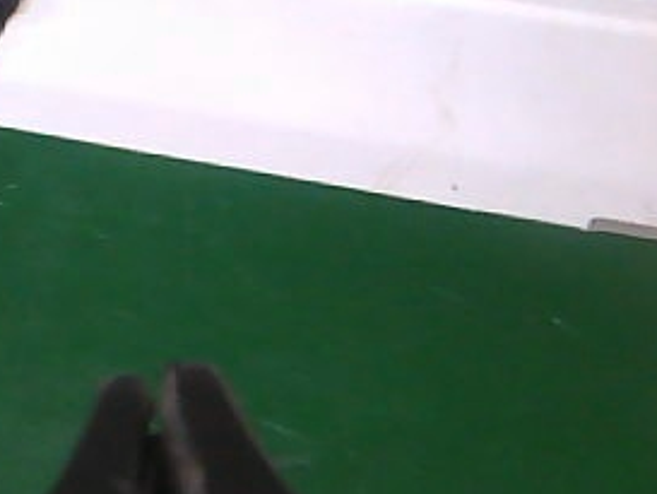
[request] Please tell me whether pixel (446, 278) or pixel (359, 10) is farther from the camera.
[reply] Pixel (359, 10).
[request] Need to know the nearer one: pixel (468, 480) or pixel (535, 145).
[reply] Pixel (468, 480).
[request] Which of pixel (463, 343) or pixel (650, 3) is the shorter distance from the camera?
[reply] Pixel (463, 343).
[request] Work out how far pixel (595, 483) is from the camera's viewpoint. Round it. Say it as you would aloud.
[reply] Thirteen inches.
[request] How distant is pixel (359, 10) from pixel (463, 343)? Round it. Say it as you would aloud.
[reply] Eight inches.
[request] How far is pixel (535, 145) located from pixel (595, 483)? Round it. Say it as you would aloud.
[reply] Seven inches.
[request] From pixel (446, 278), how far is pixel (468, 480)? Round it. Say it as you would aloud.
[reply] Two inches.
